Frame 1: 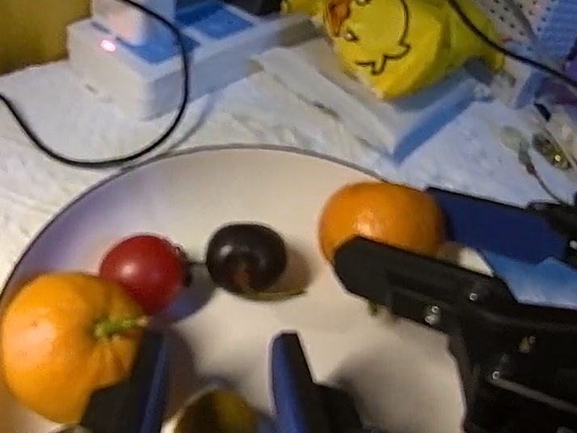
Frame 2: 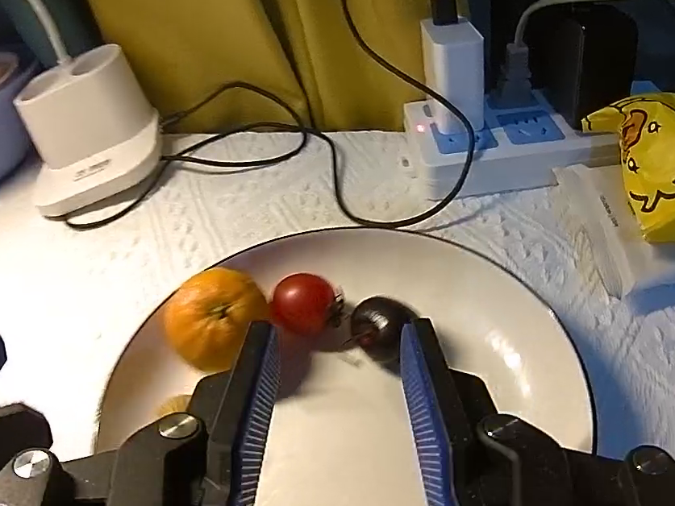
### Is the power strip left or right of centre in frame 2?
right

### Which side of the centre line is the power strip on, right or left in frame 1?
left

